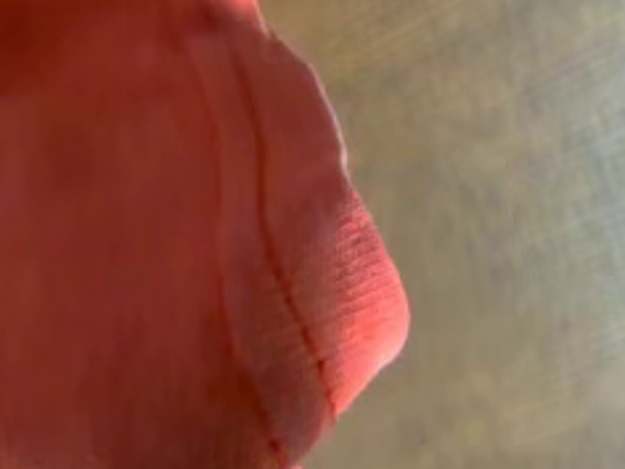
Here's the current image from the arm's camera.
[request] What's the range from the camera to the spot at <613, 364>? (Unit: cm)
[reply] 18.0 cm
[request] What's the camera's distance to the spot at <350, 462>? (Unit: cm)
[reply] 19.3 cm
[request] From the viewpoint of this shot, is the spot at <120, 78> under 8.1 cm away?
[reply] no
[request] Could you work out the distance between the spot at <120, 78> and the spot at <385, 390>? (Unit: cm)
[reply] 8.7 cm
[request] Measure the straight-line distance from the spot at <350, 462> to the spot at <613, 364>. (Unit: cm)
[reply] 5.7 cm
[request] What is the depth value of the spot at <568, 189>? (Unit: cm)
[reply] 16.7 cm
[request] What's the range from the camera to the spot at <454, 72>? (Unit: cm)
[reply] 16.0 cm
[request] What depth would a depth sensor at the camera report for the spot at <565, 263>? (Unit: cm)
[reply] 17.2 cm
